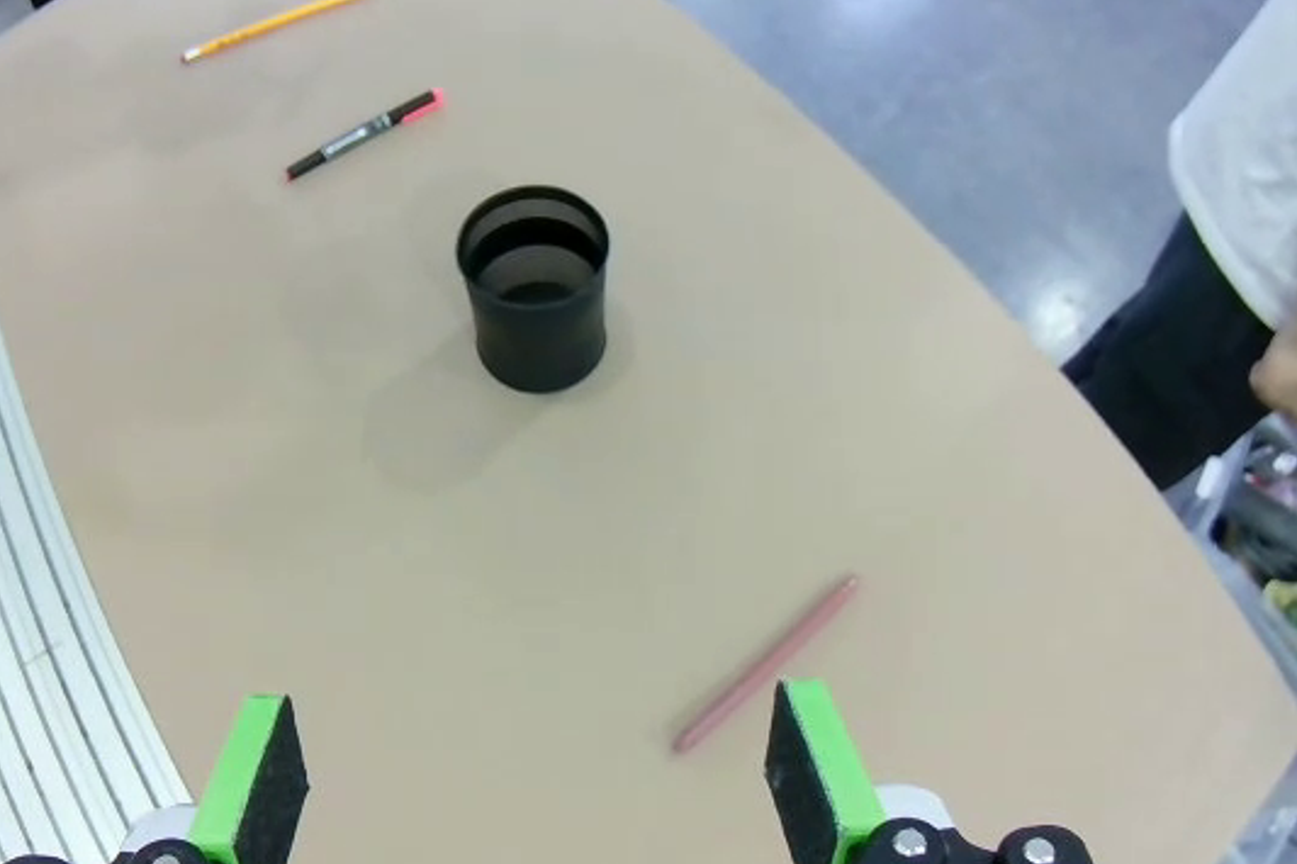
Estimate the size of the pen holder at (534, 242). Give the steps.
Physical size ≈ 12.1 cm
Edge pixels: (532, 186), (532, 390)
Size in pixels = 390 − 186 = 204 px
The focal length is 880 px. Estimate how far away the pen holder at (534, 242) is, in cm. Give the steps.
Depth = focal length × physical size / size in pixels = 880 × 12.1 / 204 = 52.2 cm
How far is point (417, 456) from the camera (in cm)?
52.7
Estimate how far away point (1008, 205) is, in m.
1.730
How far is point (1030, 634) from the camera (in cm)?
45.5
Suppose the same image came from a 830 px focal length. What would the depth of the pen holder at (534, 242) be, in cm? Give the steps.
Depth = focal length × physical size / size in pixels = 830 × 12.1 / 204 = 49.2 cm
